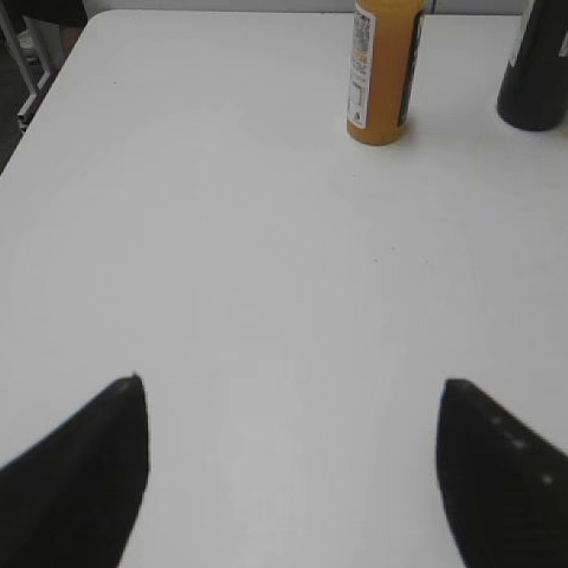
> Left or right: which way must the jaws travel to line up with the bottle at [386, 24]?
right
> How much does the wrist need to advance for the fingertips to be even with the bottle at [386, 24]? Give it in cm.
34.5cm
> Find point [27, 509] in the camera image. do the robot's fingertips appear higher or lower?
higher
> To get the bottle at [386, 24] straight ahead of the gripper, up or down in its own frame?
up
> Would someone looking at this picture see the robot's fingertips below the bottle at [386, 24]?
yes
